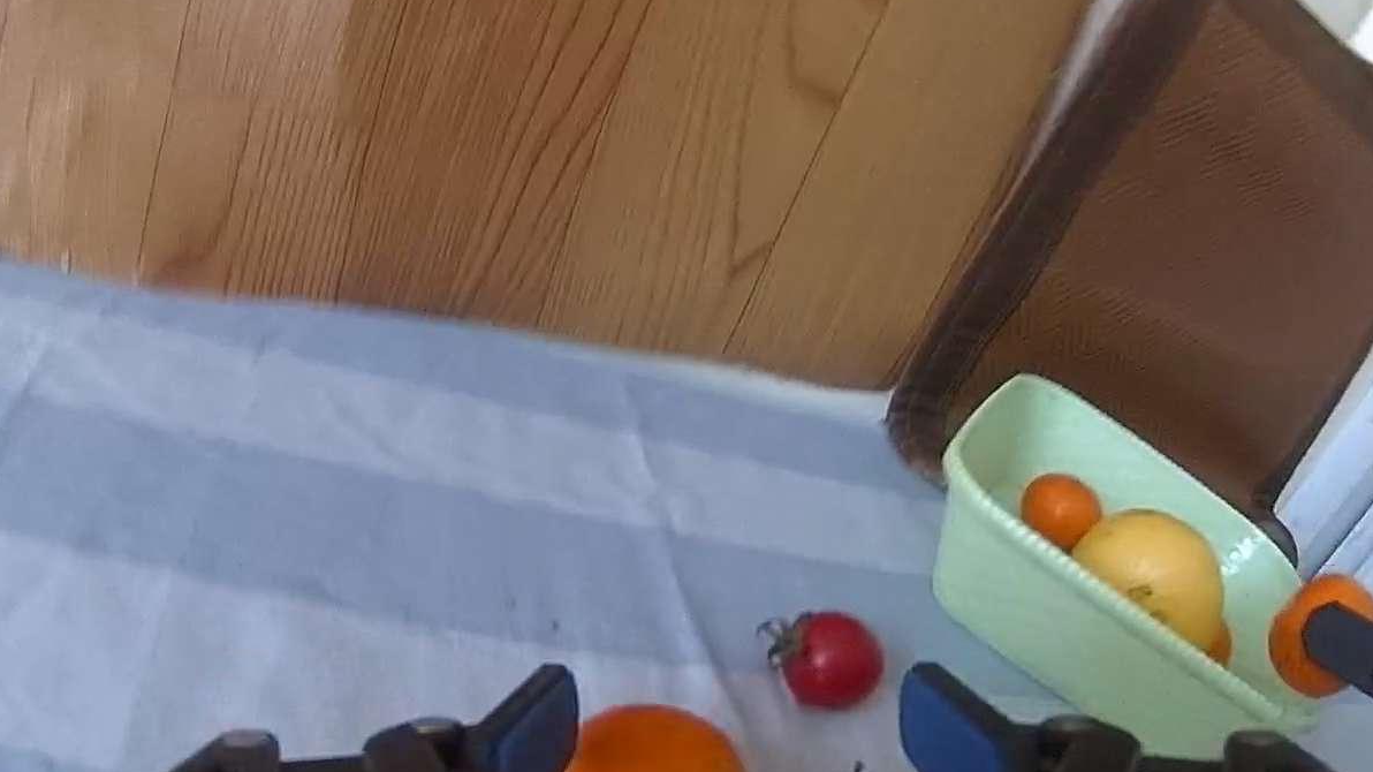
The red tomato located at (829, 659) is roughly 2.8 cm across.
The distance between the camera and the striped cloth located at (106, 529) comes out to 17.3 cm.
